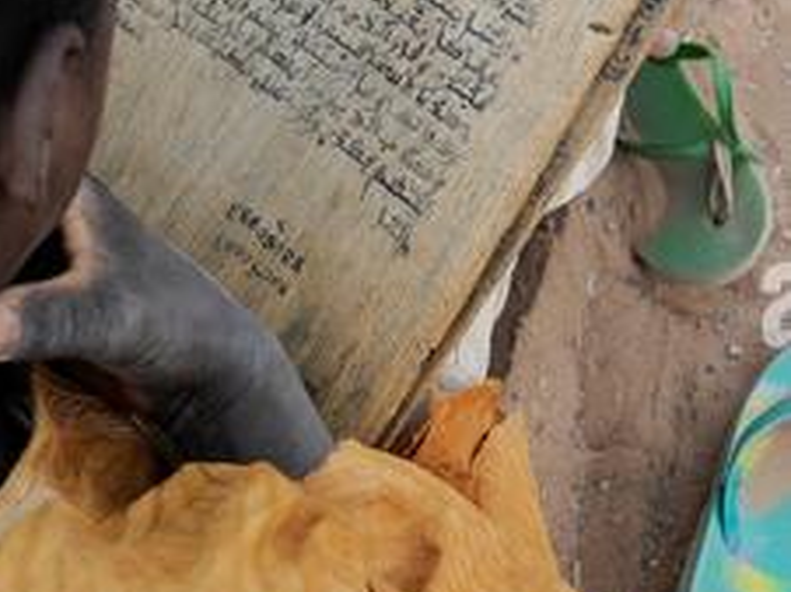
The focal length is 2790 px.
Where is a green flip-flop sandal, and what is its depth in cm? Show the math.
Pixel: (698, 169)
Edge pixels: (677, 50), (722, 285)
Apparent size = √((722 − 677)² + (285 − 50)²) = 239 px
Actual size ≈ 15.4 cm
Distance = focal length × actual size / apparent size = 2790 × 15.4 / 239 = 179.8 cm
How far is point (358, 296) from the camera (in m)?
1.24
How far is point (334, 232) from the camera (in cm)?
125.3
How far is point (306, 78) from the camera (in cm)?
128.4
